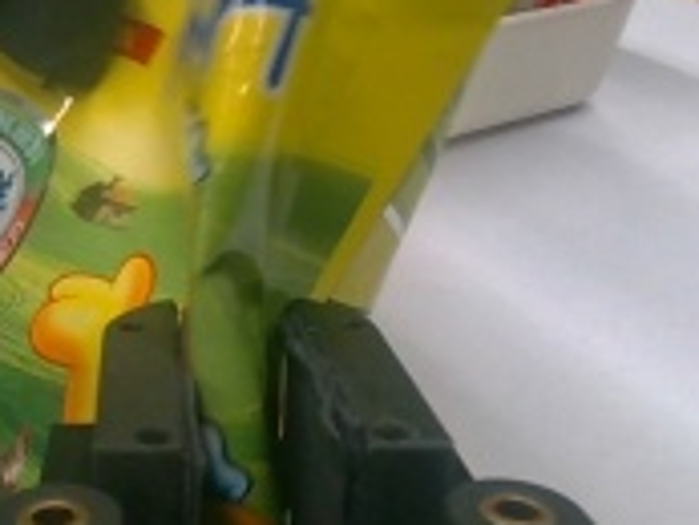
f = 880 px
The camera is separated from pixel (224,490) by 0.09 m.
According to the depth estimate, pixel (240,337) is 0.09 m from the camera.
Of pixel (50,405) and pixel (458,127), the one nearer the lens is pixel (50,405).
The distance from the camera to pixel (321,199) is 0.10 m.
